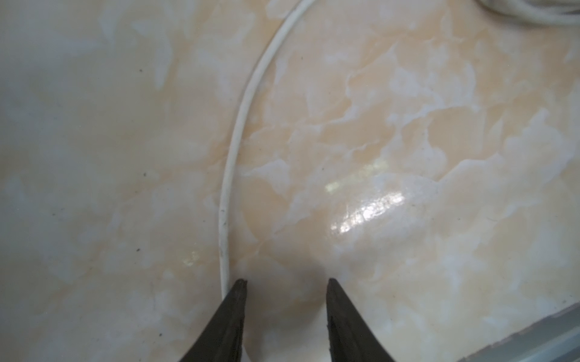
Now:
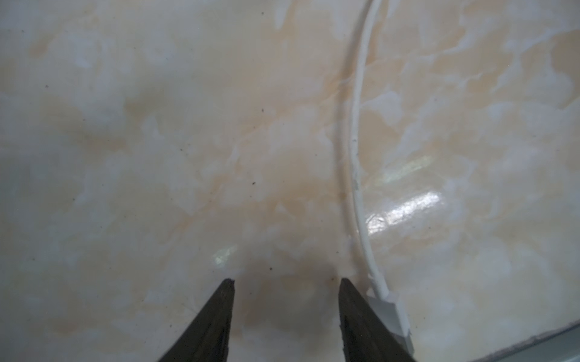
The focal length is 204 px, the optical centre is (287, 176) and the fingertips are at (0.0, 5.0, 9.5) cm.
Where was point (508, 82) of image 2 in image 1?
[390, 154]
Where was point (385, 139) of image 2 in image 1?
[274, 206]
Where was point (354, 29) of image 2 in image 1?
[240, 94]
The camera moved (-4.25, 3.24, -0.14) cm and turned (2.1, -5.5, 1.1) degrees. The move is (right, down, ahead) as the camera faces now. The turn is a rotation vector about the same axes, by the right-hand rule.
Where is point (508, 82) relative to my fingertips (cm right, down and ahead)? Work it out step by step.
Same point in image 1: (390, 154)
Lens distortion: small
With the camera's turn undone = (390, 154) rotated by (-2.1, 5.5, -1.1) degrees = (415, 158)
Disparity in x = 415 - 508 = -93 px
Pixels from centre = 415 - 287 = 128 px
Depth = (focal length * move right - pixels from centre * move ahead) / disparity = (204 * (-4.25) - 128 * (-0.14)) / (-93) = (-867 - (-17.92)) / (-93) = -849.08 / (-93) = 9.1 cm
Right of the camera: about 10.0 cm
Down from the camera: about -4.0 cm
From the fingertips = (right, down, depth) - fingertips = (10.0, -4.0, 9.1) - (0.0, 5.0, 9.5) = (10.0, -9.0, -0.4) cm
Is that point where the fingertips would close? no
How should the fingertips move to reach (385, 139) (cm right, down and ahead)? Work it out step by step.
Same point in image 1: (274, 206)
Lens distortion: small
With the camera's turn undone = (274, 206) rotated by (-2.1, 5.5, -1.1) degrees = (294, 214)
Disparity in x = 294 - 385 = -91 px
Pixels from centre = 294 - 287 = 7 px
Depth = (focal length * move right - pixels from centre * move ahead) / disparity = (204 * (-4.25) - 7 * (-0.14)) / (-91) = (-867 - (-0.98)) / (-91) = -866.02 / (-91) = 9.5 cm
Right of the camera = (x - centre x) * depth / focal length = (385 - 287) * 9.5 / 204 = 4.6 cm
Down from the camera = (y - centre y) * depth / focal length = (139 - 176) * 9.5 / 204 = -1.7 cm
From the fingertips = (right, down, depth) - fingertips = (4.6, -1.7, 9.5) - (0.0, 5.0, 9.5) = (4.6, -6.7, 0.0) cm
Is that point where the fingertips would close? no
